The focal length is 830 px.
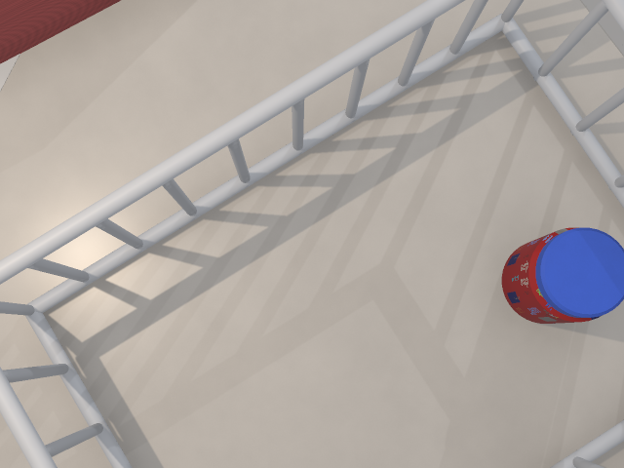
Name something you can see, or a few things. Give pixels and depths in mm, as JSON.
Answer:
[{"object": "jar", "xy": [566, 276], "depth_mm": 520}]

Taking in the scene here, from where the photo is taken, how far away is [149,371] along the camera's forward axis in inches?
23.78

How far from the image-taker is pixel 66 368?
586 millimetres

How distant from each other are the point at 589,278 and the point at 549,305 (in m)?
0.031

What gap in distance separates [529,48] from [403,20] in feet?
0.606

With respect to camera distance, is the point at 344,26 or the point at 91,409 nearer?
the point at 91,409

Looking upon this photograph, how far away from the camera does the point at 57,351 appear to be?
23.30 inches

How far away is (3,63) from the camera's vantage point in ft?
2.068

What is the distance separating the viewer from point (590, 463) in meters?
0.561

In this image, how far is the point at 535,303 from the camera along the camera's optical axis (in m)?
0.546

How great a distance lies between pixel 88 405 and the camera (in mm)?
588

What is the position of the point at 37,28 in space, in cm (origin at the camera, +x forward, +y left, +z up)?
(61.1, 20.5, 15.3)

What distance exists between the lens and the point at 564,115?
62.2cm

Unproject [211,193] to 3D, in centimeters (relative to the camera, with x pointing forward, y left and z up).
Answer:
(60.8, 7.4, 3.0)

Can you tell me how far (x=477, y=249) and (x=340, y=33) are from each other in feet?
0.637

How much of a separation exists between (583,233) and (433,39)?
0.203 metres
